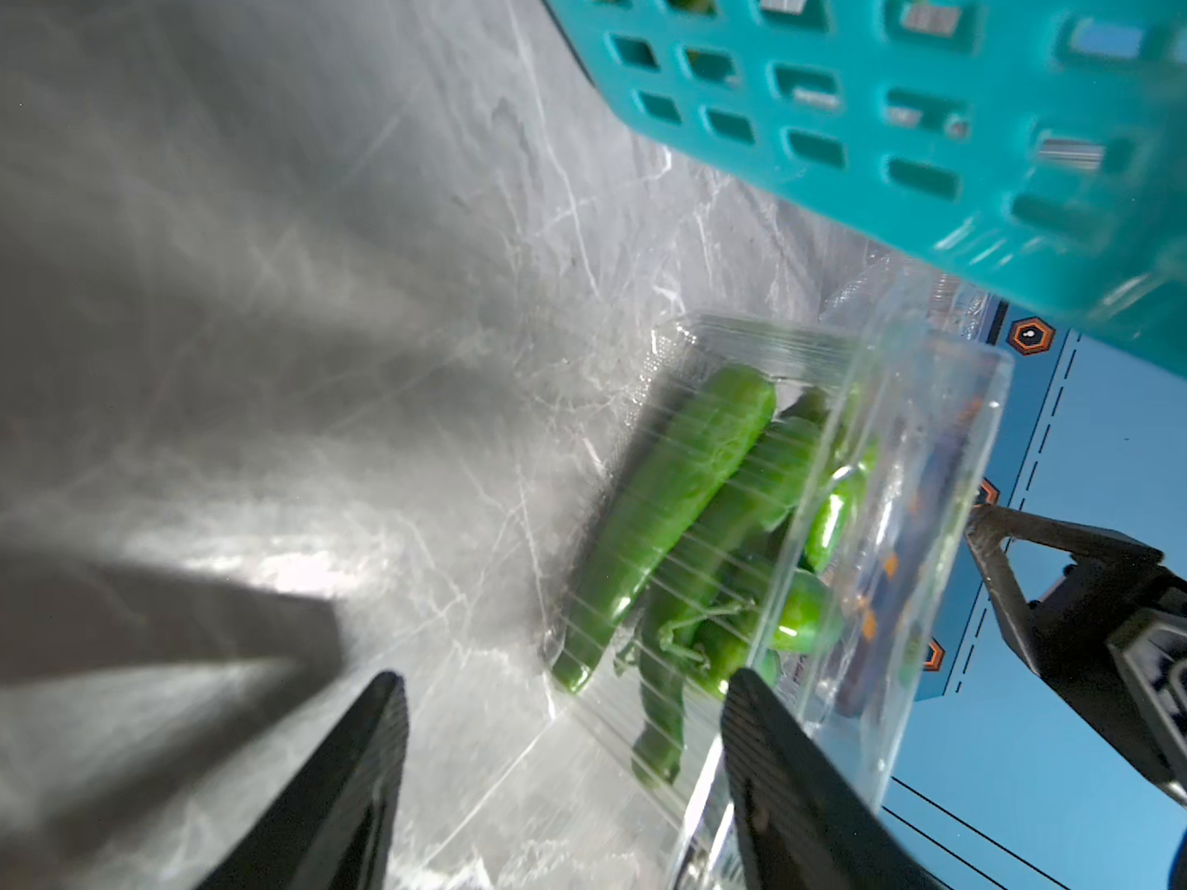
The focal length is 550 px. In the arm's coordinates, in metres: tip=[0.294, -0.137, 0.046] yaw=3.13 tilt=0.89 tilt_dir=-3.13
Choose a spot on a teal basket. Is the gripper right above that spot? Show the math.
Teal basket: pixel (1075, 94)
Spot straight below the gripper: (449, 605)
Gap right in the picture ≈ 0.028 m
Gap up in the picture ≈ 0.087 m
Picture right, in the arm's axes = (cos(yaw), sin(yaw)) = (cos(3.13), sin(3.13)) = (-1.000, 0.012)
Picture up, in the arm's axes = (-sin(yaw), cos(yaw)) = (-0.012, -1.000)
Move = gap right × picture right + gap up × picture up = 0.028 × (-1.000, 0.012) + 0.087 × (-0.012, -1.000) = (-0.029, -0.087) m
New position = tip + move = (0.294, -0.137) + (-0.029, -0.087) = (0.265, -0.224) m
Length of the move = √((-0.029)² + (-0.087)²) = 0.092 m
Lined up (within 0.02 m)? 0.092 ≥ 0.02, so no
